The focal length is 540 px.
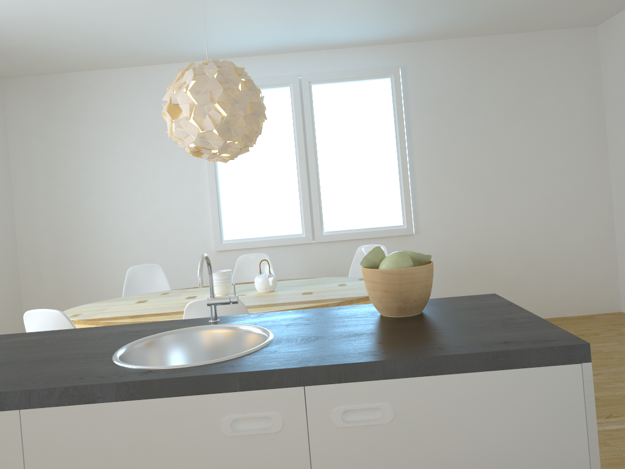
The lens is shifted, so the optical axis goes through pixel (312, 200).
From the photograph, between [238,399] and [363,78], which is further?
[363,78]

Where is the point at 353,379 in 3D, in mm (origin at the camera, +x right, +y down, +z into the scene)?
(86, 374, 1128)

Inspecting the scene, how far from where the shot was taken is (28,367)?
1.31m

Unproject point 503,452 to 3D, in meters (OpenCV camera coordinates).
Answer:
(0.40, 0.53, 1.12)

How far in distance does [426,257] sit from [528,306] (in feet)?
13.3

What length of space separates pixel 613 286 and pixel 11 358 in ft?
17.0

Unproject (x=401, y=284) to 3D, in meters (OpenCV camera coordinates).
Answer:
(0.24, 0.23, 1.46)

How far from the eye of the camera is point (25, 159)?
16.9ft

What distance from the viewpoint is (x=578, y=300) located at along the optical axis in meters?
5.09

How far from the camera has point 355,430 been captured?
44.4 inches

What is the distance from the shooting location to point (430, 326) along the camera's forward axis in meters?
1.37

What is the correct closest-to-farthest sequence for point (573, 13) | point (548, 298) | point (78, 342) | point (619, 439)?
1. point (78, 342)
2. point (619, 439)
3. point (573, 13)
4. point (548, 298)

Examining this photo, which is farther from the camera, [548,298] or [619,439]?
[548,298]

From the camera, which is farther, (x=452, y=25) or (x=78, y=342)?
(x=452, y=25)

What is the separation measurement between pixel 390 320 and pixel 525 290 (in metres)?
4.08

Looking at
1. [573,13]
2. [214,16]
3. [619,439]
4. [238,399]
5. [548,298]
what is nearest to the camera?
[238,399]

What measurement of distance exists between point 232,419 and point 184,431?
4.2 inches

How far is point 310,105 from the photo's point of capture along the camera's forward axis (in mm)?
5070

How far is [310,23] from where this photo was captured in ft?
14.1

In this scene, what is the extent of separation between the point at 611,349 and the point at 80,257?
15.1ft

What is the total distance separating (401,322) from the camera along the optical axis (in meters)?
1.44

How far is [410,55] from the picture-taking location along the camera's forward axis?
5.11 meters

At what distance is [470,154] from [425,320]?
3925 mm
